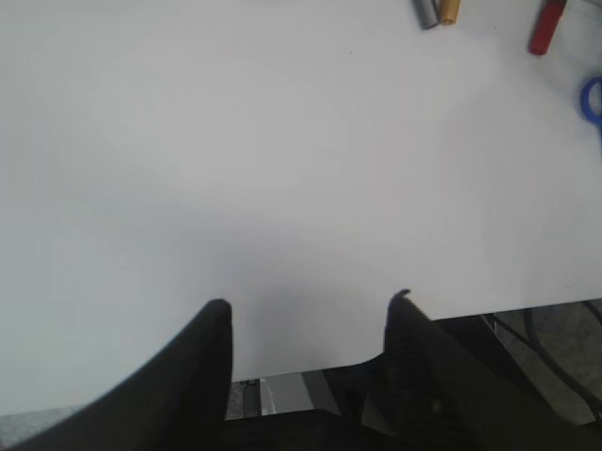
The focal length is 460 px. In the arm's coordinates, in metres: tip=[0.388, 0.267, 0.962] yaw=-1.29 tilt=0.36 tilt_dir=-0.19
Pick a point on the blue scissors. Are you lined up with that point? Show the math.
Blue scissors: at (590, 115)
Going straight down, the gripper lands at: (256, 242)
Offset right in the picture ≈ 0.252 m
Offset up in the picture ≈ 0.094 m
Picture right, in the arm's axes = (cos(yaw), sin(yaw)) = (cos(-1.29), sin(-1.29)) = (0.277, -0.961)
Picture up, in the arm's axes = (-sin(yaw), cos(yaw)) = (0.961, 0.277)
Move = offset right × picture right + offset up × picture up = 0.252 × (0.277, -0.961) + 0.094 × (0.961, 0.277) = (0.160, -0.216) m
Target = tip + move = (0.388, 0.267) + (0.160, -0.216) = (0.548, 0.051) m
Length of the move = √(0.160² + (-0.216)²) = 0.269 m
Lined up (within 0.02 m)? 0.269 ≥ 0.02, so no
